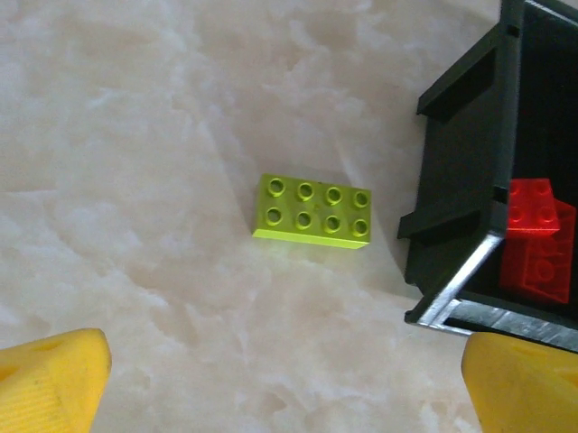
Is the black bin at (461, 171) less than 0.15 meters away from where the picture was taken? Answer yes or no.

no

Could you check which is nearer to the camera, the lime brick at (312, 211) or pixel (403, 33)? Tell me briefly.

It's the lime brick at (312, 211).

depth check: the table at (135, 135) vs pixel (429, 38), which is farther
Tell me briefly.

My answer is pixel (429, 38).

